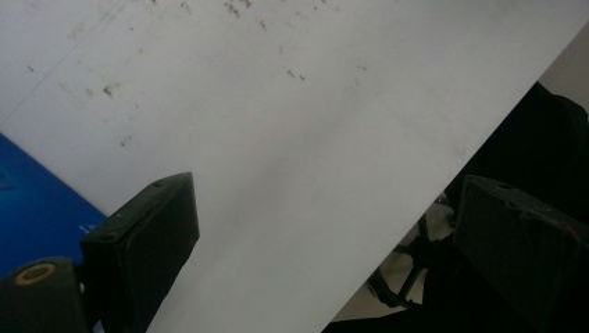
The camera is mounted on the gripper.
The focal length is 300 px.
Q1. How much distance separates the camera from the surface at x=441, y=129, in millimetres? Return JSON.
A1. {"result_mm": 258}

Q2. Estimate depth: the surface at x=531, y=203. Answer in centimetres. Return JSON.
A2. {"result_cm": 7.3}

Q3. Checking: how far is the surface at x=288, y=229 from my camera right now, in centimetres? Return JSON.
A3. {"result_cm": 24.8}

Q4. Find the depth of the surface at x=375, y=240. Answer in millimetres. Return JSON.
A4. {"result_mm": 255}

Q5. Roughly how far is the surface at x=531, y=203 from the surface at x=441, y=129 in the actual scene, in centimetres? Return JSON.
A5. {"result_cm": 20.1}

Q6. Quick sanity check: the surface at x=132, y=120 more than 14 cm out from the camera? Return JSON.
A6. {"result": true}

